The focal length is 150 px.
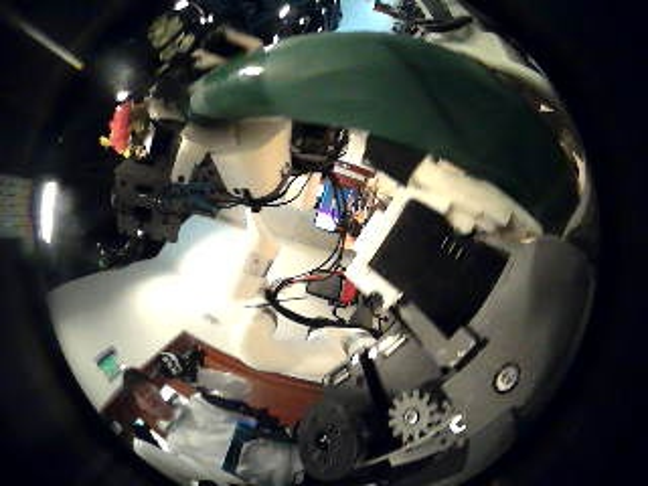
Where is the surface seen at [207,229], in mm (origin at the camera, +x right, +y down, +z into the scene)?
(-2009, -175, 2363)

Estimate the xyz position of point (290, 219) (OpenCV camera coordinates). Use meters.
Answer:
(-0.496, -0.343, 2.600)

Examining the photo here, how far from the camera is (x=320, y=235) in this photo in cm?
272.3

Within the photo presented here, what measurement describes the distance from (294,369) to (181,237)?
2928 millimetres

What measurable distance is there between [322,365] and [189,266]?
238.6 cm

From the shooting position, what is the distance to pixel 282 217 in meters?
2.582

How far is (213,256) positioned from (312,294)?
5.286 ft

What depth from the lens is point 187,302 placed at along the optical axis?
137.8 centimetres

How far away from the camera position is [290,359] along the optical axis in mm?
296

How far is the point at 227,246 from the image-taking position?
225.3cm

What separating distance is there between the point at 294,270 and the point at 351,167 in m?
3.230

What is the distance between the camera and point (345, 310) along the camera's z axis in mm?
2039

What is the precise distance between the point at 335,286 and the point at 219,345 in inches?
66.64

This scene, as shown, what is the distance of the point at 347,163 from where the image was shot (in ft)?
13.322

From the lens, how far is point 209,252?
6.744 feet

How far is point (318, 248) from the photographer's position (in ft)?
9.303

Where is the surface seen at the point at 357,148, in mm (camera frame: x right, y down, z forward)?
(1061, -2530, 3806)
